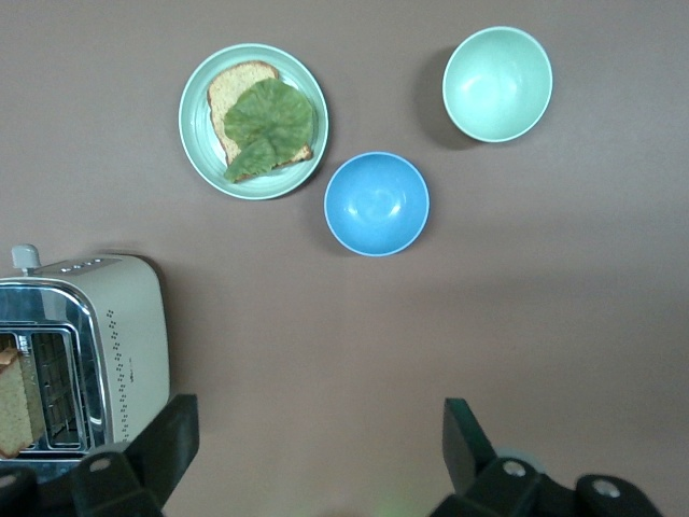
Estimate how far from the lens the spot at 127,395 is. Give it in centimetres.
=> The camera is 50.7 centimetres from the spot at 127,395.
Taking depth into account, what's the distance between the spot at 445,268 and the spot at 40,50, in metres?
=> Around 0.635 metres.
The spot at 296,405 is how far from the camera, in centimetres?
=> 65.4 centimetres, roughly.
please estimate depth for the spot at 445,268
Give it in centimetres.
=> I'd say 61.2 centimetres.
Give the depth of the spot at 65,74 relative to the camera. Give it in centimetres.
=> The camera is 56.7 centimetres from the spot at 65,74.
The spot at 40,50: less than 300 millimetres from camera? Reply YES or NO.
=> NO
